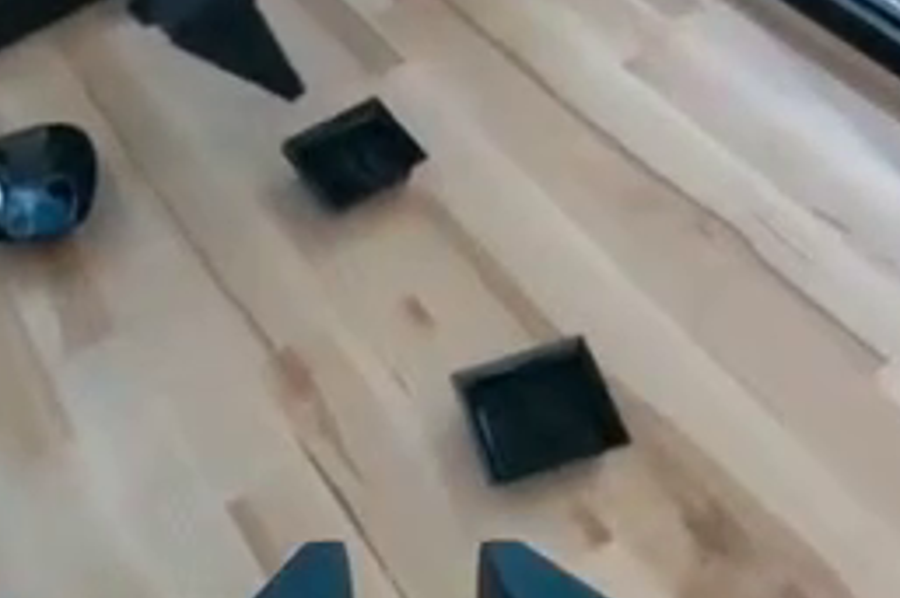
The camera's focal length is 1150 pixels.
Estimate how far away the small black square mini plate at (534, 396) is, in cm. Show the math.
Physical size ≈ 6.2 cm
Opposite edges: (471, 432), (604, 388)
Size in pixels = √((604 - 471)² + (432 - 388)²) = 140 px
Depth = focal length · physical size / size in pixels = 1150 · 6.2 / 140 = 50.9 cm
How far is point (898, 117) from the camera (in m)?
0.567
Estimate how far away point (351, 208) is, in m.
0.610
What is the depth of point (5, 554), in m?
0.529
